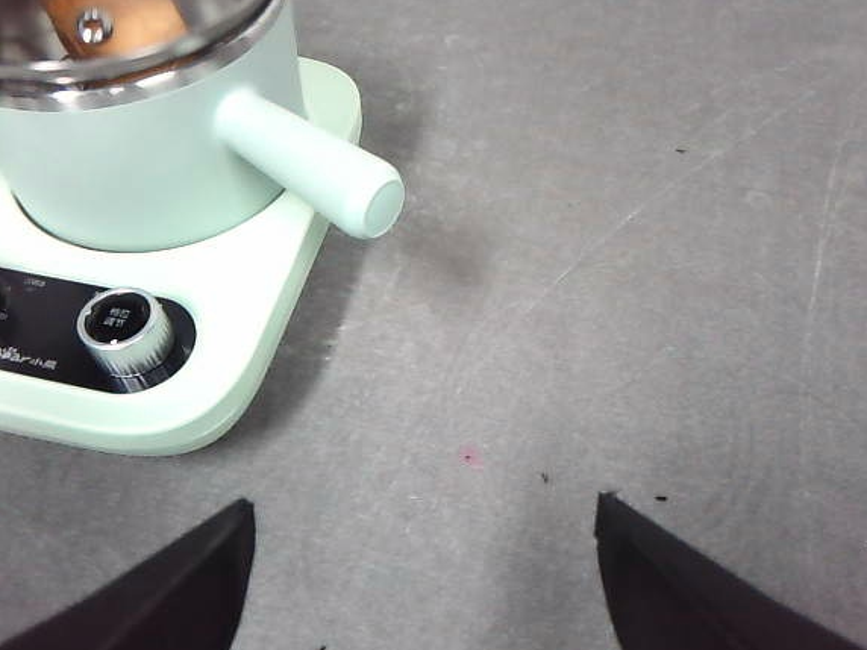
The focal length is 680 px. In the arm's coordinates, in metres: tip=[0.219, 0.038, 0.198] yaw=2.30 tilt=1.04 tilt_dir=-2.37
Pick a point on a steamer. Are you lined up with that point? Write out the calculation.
Steamer: at (137, 146)
Going straight down, the gripper lands: below the picture
Gap right in the picture ≈ -0.121 m
Gap up in the picture ≈ 0.186 m
Picture right, in the arm's axes = (cos(yaw), sin(yaw)) = (cos(2.30), sin(2.30)) = (-0.666, 0.746)
Picture up, in the arm's axes = (-sin(yaw), cos(yaw)) = (-0.746, -0.666)
Move = gap right · picture right + gap up · picture up = -0.121 · (-0.666, 0.746) + 0.186 · (-0.746, -0.666) = (-0.058, -0.214) m
New position = tip + move = (0.219, 0.038) + (-0.058, -0.214) = (0.161, -0.176) m
Distance to move = √((-0.058)² + (-0.214)²) = 0.222 m
Lined up (within 0.02 m)? 0.222 ≥ 0.02, so no
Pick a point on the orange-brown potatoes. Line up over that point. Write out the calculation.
Orange-brown potatoes: at (137, 17)
Going straight down, the gripper lands: below the picture
Gap right in the picture ≈ -0.113 m
Gap up in the picture ≈ 0.212 m
Picture right, in the arm's axes = (cos(yaw), sin(yaw)) = (cos(2.30), sin(2.30)) = (-0.666, 0.746)
Picture up, in the arm's axes = (-sin(yaw), cos(yaw)) = (-0.746, -0.666)
Move = gap right · picture right + gap up · picture up = -0.113 · (-0.666, 0.746) + 0.212 · (-0.746, -0.666) = (-0.083, -0.225) m
New position = tip + move = (0.219, 0.038) + (-0.083, -0.225) = (0.136, -0.187) m
Distance to move = √((-0.083)² + (-0.225)²) = 0.240 m
Lined up already (within 0.02 m)? 0.240 ≥ 0.02, so no
